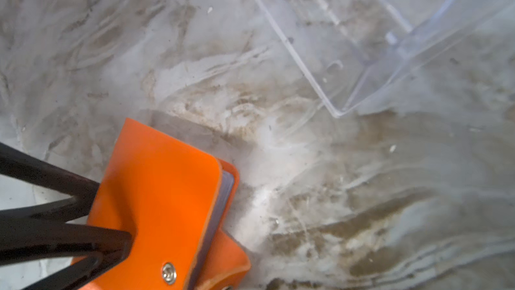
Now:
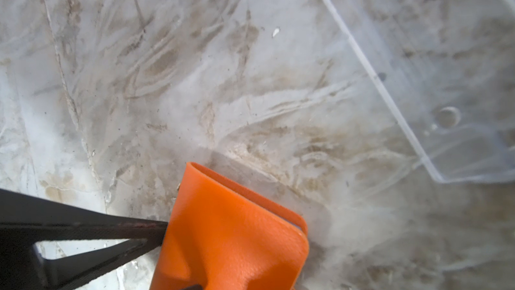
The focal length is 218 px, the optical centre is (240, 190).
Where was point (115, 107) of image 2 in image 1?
[54, 80]
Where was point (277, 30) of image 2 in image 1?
[211, 8]
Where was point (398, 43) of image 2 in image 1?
[300, 16]
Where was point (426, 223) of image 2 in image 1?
[331, 151]
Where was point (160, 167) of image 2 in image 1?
[98, 134]
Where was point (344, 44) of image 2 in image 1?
[263, 18]
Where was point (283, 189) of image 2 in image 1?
[217, 139]
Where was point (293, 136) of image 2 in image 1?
[225, 92]
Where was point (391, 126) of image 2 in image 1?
[300, 78]
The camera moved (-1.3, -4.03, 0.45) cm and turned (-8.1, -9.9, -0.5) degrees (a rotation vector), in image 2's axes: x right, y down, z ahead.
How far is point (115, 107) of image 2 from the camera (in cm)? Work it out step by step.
Same point in image 1: (54, 80)
Lens distortion: small, but non-square pixels can throw off triangulation
Estimated depth ~ 15.7 cm
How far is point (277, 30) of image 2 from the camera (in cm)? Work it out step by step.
Same point in image 1: (211, 8)
Lens distortion: small, but non-square pixels can throw off triangulation
Estimated depth ~ 10.3 cm
